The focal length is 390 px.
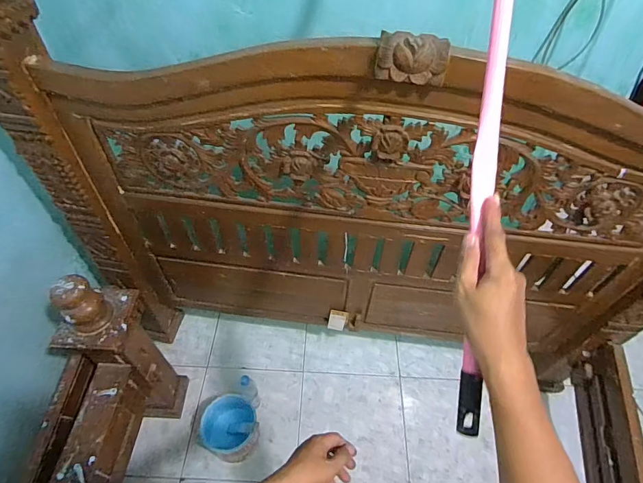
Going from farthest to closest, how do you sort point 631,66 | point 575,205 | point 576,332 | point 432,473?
point 432,473 → point 576,332 → point 631,66 → point 575,205

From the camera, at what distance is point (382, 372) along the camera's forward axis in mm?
1570

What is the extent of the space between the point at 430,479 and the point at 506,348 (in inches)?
52.91

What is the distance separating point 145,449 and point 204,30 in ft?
4.409

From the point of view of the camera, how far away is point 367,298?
128.6 centimetres

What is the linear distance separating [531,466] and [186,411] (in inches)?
55.43

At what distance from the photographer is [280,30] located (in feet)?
3.630

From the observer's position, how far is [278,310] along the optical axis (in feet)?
5.207

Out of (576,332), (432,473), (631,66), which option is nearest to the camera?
(631,66)

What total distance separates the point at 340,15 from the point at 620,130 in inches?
29.10

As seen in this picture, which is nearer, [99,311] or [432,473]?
[99,311]

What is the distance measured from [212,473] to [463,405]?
120.2cm

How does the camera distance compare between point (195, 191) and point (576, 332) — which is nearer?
point (195, 191)

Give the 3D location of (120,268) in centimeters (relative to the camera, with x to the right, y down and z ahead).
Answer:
(-65.6, 8.8, 125.8)

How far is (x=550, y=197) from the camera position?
2.940ft

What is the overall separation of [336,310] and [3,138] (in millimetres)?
1107

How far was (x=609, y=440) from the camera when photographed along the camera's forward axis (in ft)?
3.724

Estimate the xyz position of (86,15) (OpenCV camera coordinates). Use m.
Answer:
(-0.649, -0.623, 1.064)

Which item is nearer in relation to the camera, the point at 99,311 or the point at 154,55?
the point at 99,311

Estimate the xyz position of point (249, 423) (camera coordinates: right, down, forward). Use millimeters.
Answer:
(-239, 607, 1287)

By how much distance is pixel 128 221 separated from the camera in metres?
1.201

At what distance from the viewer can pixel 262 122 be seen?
0.851 m

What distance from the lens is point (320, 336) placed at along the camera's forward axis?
165.3cm
